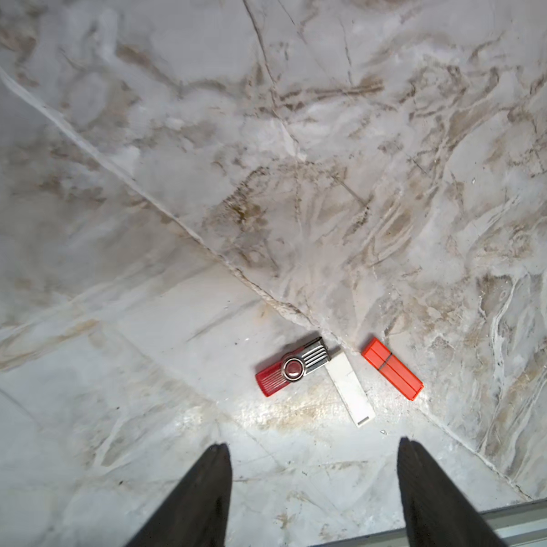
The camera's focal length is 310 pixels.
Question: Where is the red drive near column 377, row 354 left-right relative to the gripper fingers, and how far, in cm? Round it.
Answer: Looks like 5 centimetres right.

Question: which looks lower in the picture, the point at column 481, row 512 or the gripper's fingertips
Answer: The point at column 481, row 512 is lower in the picture.

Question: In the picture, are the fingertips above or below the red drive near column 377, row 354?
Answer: In the picture, the fingertips are below the red drive near column 377, row 354.

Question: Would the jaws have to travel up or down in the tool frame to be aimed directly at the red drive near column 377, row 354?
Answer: Move down.

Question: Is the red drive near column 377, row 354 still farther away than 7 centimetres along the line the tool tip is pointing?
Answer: Yep.

